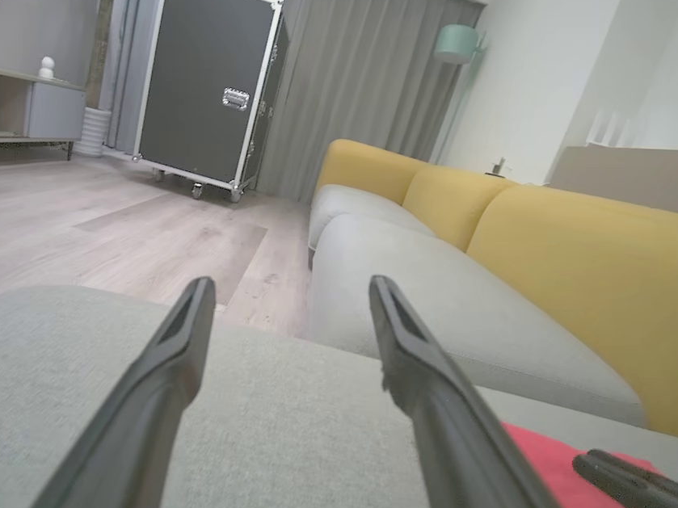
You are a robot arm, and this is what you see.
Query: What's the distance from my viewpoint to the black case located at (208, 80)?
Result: 236.4 cm
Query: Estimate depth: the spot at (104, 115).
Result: 273.2 cm
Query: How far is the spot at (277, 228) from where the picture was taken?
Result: 249.4 cm
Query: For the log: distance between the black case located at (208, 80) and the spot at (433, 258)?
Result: 193.1 cm
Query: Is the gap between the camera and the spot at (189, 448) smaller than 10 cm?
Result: Nope
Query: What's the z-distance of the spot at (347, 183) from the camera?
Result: 285.6 cm
